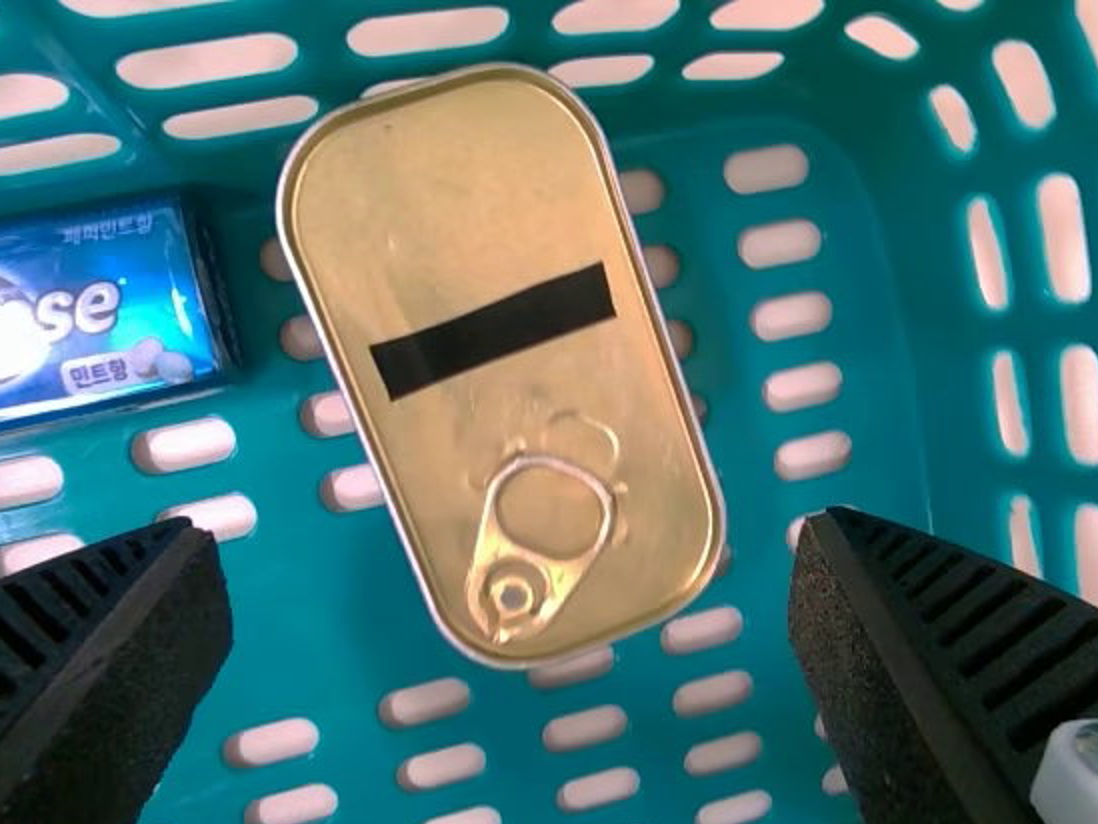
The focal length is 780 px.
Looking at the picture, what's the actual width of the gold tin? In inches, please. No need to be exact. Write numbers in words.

Two inches

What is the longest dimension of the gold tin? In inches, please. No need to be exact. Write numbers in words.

Four inches

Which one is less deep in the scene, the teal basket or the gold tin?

The gold tin

